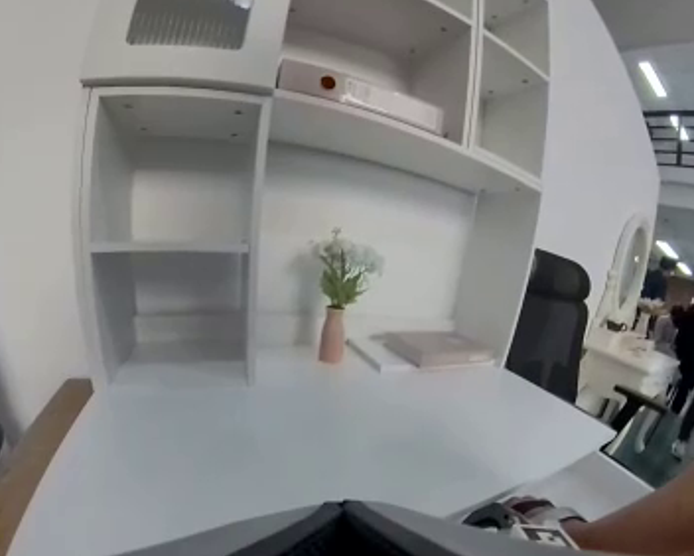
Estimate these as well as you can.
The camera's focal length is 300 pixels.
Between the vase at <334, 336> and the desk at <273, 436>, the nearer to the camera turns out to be the desk.
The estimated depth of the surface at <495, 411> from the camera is 0.53 meters.
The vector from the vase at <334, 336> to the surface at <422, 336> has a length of 0.32 meters.
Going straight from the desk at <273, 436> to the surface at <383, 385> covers 0.28 meters.
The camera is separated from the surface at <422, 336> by 0.87 meters.
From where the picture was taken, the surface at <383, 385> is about 0.59 meters away.
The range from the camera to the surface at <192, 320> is 0.69 meters.
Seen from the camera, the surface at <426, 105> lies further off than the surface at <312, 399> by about 0.08 meters.
